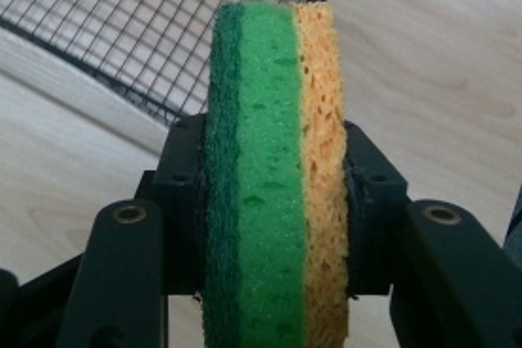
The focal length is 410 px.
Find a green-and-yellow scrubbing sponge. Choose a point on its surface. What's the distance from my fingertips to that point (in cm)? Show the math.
Where the fingertips would meet: at (258, 144), depth ~ 11.2 cm
Green-and-yellow scrubbing sponge: at (275, 137), depth ~ 7.5 cm
Forward = object depth - fingertip depth = 7.5 - 11.2 = -3.7 cm
Right of the fingertips ~ 0.0 cm
Down from the fingertips ~ -0.4 cm
Distance = sqrt(forward**2 + right**2 + down**2) = sqrt((-3.7)**2 + 0.0**2 + (-0.4)**2) = 3.7 cm
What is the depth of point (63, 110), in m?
0.279
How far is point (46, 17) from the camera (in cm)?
29.1
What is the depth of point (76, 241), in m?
0.261
